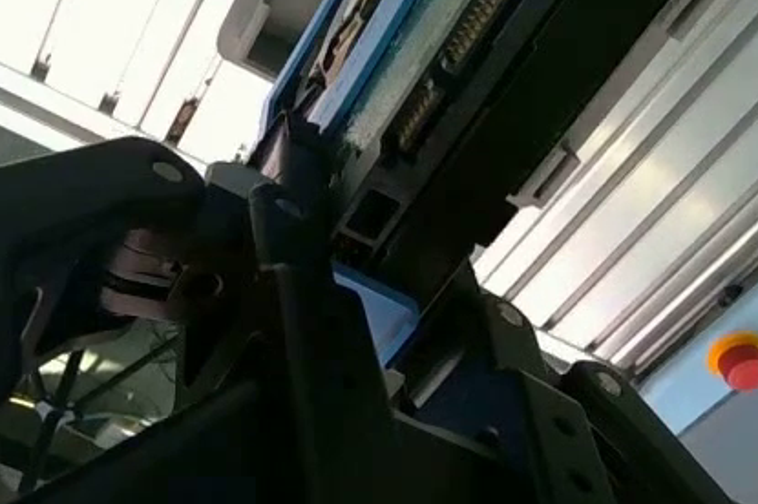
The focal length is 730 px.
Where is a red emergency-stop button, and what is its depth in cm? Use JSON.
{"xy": [738, 357], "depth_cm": 44.8}
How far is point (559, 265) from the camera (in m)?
0.467
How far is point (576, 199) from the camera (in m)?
0.441
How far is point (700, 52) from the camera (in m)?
0.390
